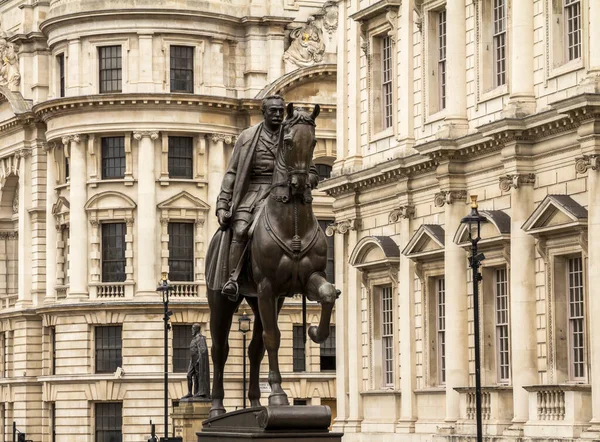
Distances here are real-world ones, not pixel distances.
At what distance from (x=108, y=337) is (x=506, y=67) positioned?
122ft

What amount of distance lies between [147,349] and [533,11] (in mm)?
37479

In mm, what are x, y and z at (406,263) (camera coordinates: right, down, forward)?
(2960, 1181, 48375)

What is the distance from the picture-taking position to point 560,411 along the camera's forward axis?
3909cm

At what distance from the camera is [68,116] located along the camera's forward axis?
77688mm

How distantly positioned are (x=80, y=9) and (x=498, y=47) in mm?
36614

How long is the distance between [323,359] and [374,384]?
2806cm

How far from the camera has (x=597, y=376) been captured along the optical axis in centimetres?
3753

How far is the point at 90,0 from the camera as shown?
76.8m

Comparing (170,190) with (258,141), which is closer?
(258,141)

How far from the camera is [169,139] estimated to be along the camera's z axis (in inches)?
3039

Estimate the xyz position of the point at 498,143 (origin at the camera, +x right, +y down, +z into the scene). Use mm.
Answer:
(4872, -1902, 42719)

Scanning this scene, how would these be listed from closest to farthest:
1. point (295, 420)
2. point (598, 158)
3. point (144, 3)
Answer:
1. point (295, 420)
2. point (598, 158)
3. point (144, 3)

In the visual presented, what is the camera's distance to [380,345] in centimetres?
5059

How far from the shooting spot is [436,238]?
151 feet

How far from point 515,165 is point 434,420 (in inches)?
328

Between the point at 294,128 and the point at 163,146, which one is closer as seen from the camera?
the point at 294,128

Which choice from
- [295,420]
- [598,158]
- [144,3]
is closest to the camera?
[295,420]

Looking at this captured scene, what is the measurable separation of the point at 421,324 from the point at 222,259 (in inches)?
1108

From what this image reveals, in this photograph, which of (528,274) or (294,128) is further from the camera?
(528,274)

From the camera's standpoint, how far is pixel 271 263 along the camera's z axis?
19.0 meters

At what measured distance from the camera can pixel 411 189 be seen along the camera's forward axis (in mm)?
48438

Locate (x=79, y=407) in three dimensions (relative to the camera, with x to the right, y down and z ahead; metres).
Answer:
(-9.70, 8.20, 76.56)
